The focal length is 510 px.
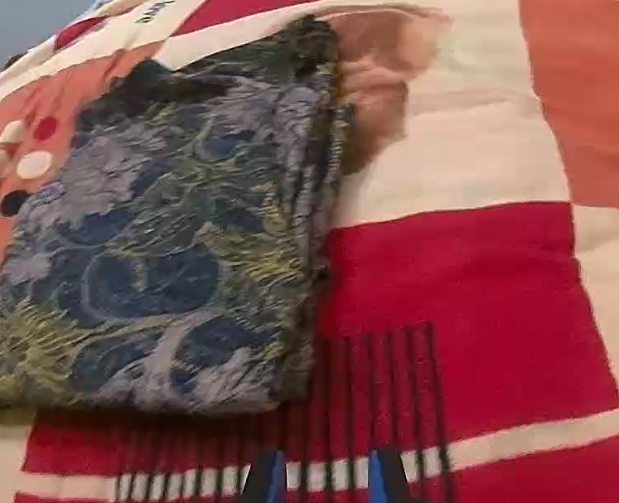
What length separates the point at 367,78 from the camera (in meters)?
0.33

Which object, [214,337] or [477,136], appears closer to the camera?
[214,337]

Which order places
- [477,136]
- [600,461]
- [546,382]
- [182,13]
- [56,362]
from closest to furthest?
[600,461] < [546,382] < [56,362] < [477,136] < [182,13]

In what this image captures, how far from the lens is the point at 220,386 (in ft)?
0.63

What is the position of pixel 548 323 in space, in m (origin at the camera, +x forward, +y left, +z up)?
(0.214, -0.110, -0.031)

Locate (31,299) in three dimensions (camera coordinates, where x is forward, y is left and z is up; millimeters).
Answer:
(266, 163, -23)

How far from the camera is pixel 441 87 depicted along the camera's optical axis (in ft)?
1.03

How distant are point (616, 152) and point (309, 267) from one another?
0.22 metres

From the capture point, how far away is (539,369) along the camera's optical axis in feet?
0.65

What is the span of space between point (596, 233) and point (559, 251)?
0.105ft

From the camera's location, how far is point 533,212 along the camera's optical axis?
254 millimetres

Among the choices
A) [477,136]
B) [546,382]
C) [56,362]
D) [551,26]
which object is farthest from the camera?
[551,26]

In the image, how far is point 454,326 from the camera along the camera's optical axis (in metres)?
0.22

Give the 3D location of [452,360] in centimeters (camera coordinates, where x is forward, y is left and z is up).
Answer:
(20.8, -6.1, -4.6)

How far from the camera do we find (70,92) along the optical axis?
17.57 inches

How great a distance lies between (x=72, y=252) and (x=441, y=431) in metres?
0.23

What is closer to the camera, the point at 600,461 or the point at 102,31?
the point at 600,461

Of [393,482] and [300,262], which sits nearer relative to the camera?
[393,482]

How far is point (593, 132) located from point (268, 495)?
0.31 m

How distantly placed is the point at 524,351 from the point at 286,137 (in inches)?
6.67

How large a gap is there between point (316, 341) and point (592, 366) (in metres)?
0.13

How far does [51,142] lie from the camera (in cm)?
41.9

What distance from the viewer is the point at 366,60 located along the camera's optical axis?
340 mm
